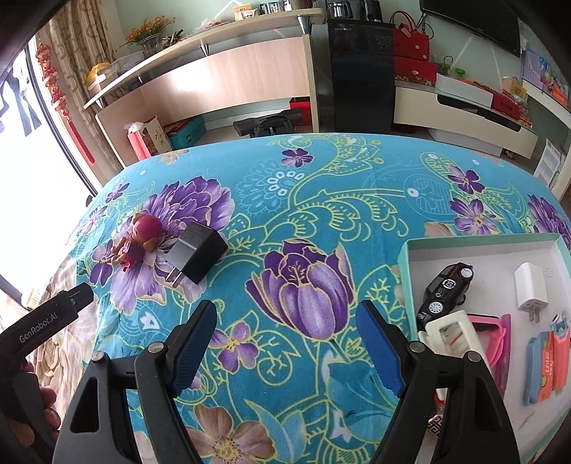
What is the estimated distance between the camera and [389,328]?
8.4 centimetres

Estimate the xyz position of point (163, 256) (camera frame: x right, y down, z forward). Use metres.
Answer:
(-0.139, 0.012, 0.225)

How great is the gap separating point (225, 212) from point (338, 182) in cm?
13.6

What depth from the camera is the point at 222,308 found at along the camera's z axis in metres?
0.178

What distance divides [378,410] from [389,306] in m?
0.084

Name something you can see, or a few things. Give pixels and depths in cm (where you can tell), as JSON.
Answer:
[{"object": "small glossy plastic doll", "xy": [137, 241], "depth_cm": 21.8}, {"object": "tray", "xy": [482, 238]}, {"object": "boxy matte black charger", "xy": [196, 255], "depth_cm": 18.7}]

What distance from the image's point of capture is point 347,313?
0.531 ft

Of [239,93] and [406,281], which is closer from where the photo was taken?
[406,281]

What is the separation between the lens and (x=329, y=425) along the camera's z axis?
0.360ft

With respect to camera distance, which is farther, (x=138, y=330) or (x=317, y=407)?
(x=138, y=330)

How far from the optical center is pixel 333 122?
1.113m

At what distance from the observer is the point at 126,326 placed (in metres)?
0.174

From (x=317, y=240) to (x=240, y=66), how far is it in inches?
51.61

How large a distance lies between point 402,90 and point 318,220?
1144 millimetres

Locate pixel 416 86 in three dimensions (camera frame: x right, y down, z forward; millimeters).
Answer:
(730, -879, 806)

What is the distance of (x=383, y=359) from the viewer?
75 mm

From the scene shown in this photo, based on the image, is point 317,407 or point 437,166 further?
point 437,166

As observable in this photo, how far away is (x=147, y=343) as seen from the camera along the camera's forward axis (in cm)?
16.1
